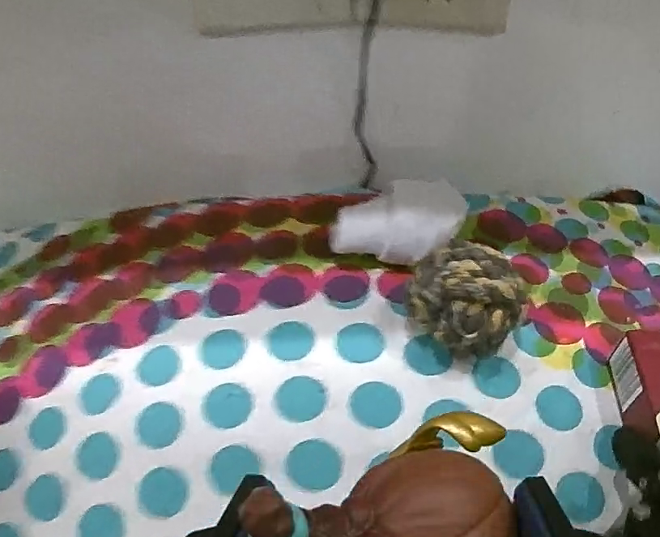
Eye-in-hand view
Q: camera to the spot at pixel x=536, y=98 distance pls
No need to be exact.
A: In camera coordinates, the spot at pixel x=536, y=98 has a depth of 276 millimeters.
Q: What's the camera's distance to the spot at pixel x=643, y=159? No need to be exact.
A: The camera sees the spot at pixel x=643, y=159 at a depth of 300 millimeters.
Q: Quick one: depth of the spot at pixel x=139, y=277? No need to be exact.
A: The picture puts the spot at pixel x=139, y=277 at a depth of 280 millimeters.
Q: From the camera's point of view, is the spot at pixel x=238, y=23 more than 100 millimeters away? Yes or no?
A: Yes.
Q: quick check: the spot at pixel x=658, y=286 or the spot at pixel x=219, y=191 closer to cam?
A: Of the spot at pixel x=658, y=286 and the spot at pixel x=219, y=191, the lower depth value goes to the spot at pixel x=658, y=286.
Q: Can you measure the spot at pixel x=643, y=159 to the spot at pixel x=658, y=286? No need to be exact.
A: The distance from the spot at pixel x=643, y=159 to the spot at pixel x=658, y=286 is 102 millimeters.
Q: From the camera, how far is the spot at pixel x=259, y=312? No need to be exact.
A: The camera sees the spot at pixel x=259, y=312 at a depth of 257 millimeters.
